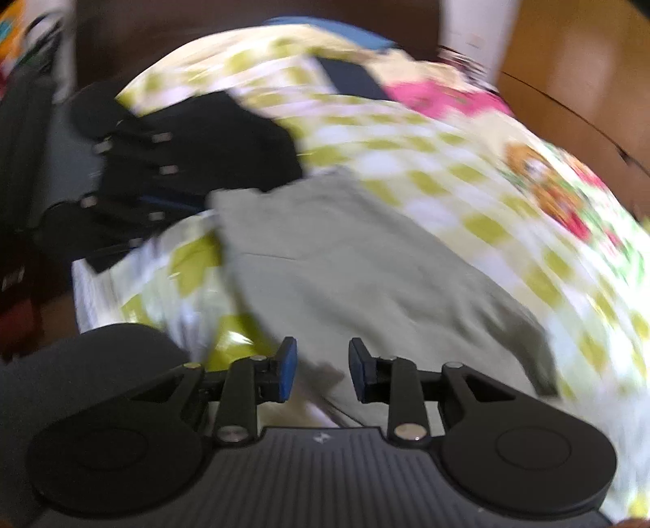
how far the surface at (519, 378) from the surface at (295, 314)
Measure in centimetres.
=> About 19.9 cm.
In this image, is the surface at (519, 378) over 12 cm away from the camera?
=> Yes
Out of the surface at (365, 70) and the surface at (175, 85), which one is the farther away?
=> That's the surface at (365, 70).
